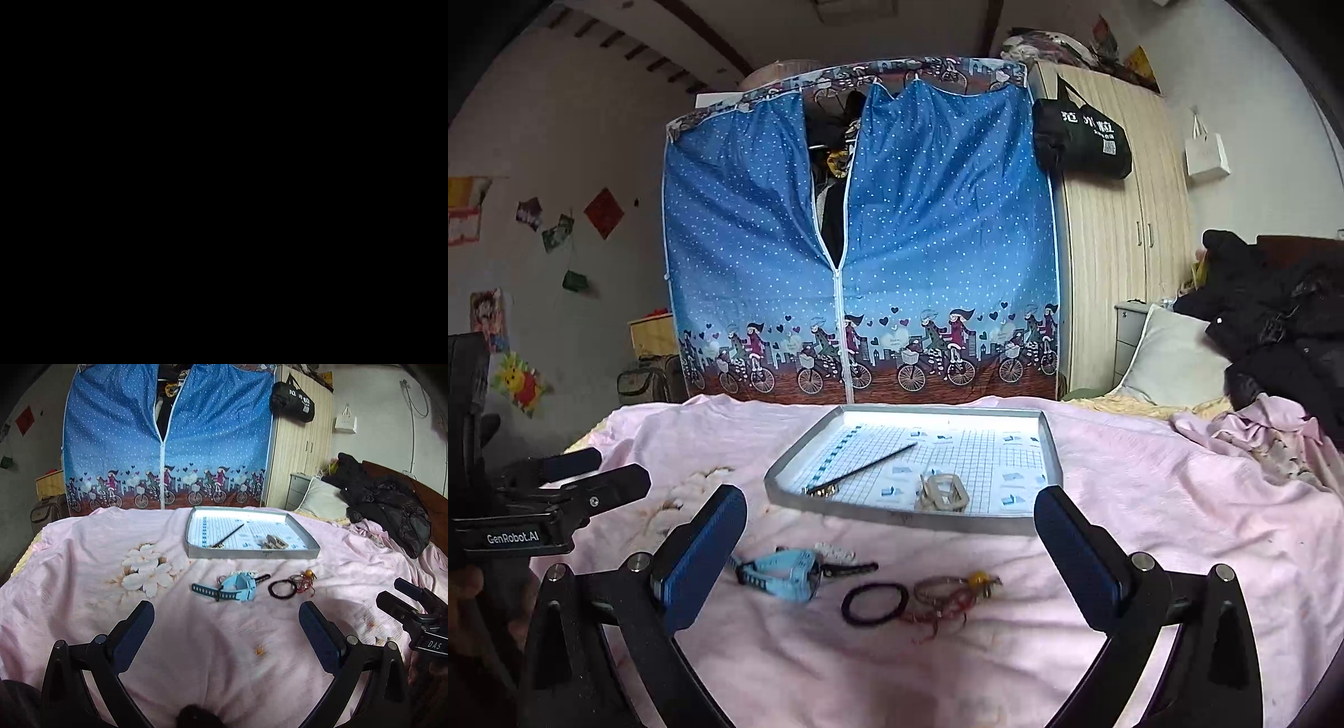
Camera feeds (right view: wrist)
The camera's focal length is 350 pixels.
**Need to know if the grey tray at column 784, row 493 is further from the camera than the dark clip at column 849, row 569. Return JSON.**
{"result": true}

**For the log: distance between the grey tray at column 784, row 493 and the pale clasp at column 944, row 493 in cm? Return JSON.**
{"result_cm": 18.6}

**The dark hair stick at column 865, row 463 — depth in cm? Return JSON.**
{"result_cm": 47.2}

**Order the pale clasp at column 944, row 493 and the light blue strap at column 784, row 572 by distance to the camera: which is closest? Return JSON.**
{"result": "light blue strap"}

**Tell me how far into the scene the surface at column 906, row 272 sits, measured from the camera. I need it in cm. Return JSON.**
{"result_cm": 107.9}

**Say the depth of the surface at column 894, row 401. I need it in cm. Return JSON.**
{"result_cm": 122.4}

